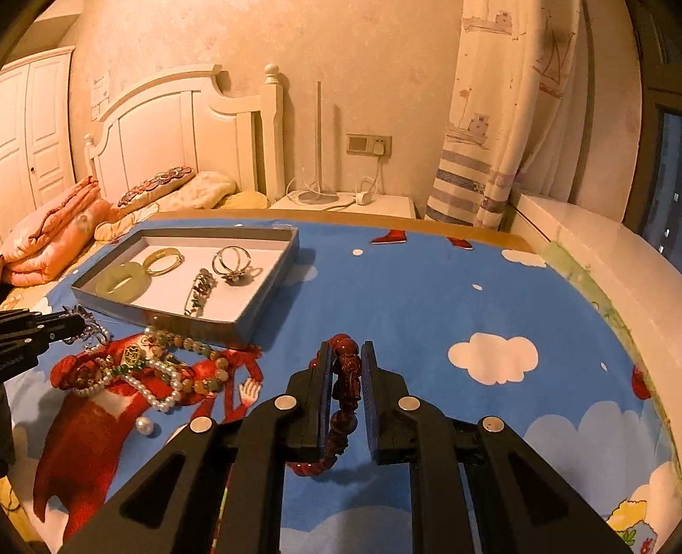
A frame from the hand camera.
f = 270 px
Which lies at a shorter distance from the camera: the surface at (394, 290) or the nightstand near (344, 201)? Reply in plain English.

It looks like the surface at (394, 290) is nearer.

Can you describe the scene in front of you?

I'm in a bedroom, over a surface covered with a blue cartoon-print cloth. There is a shallow open box of jewellery on it, with more beaded pieces lying nearby and one between my gripper's jaws. Behind it are a white bed headboard, a nightstand and a curtain.

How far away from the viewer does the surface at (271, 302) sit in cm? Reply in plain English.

Estimated at 26.0 centimetres.

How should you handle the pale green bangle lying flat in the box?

I should grip it gently by its rim and lift it slowly, since it could chip or crack if it is knocked or dropped.

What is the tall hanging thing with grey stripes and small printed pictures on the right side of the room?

It is a curtain.

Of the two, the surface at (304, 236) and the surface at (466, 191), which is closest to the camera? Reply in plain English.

the surface at (304, 236)

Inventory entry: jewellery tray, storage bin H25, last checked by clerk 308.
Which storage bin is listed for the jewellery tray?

The listed storage bin is H25.

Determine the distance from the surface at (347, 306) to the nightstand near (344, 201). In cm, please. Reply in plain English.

Estimated: 78.0 centimetres.

